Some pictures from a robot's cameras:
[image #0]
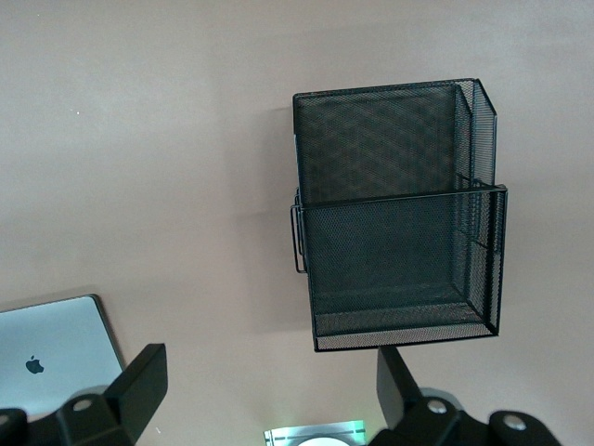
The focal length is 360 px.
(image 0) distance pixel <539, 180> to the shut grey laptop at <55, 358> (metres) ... 0.887
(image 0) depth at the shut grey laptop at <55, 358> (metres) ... 0.644
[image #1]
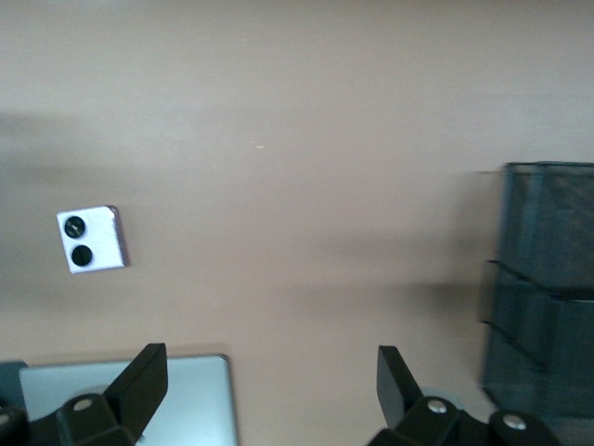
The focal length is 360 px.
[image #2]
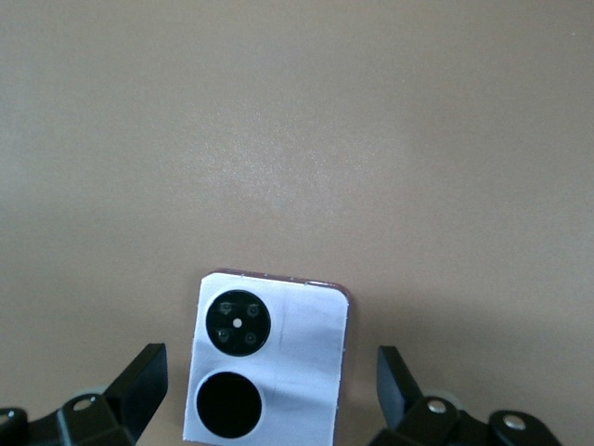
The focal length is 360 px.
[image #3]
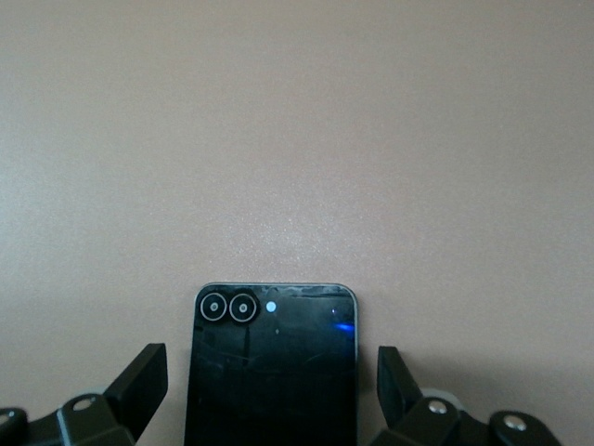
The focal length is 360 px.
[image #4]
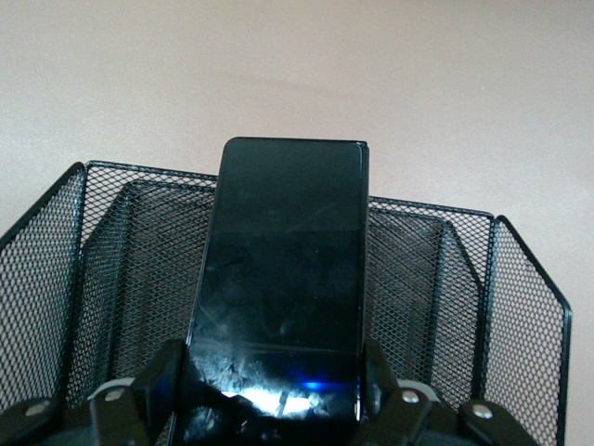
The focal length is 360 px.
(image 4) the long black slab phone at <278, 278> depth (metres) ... 0.146
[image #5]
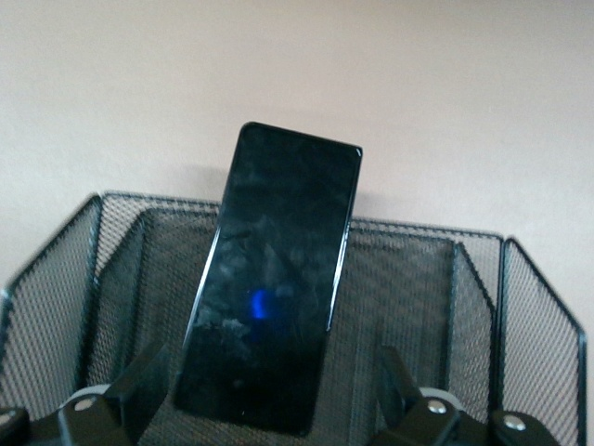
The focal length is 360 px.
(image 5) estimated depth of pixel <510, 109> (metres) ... 0.305
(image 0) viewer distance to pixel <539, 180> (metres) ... 0.570
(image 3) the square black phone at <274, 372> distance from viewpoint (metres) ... 0.156
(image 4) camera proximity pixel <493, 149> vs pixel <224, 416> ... pixel <224, 416>
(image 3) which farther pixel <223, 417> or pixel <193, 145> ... pixel <193, 145>
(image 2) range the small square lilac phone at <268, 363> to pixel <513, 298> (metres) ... 0.127
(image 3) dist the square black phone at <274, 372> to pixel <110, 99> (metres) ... 0.184
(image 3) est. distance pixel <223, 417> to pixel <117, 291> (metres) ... 0.085
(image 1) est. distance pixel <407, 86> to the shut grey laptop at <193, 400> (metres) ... 0.535
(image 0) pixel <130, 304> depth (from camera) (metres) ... 0.626
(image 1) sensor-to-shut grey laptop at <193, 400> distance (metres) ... 0.526
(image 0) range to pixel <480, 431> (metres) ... 0.100
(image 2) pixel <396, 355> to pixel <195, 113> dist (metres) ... 0.161
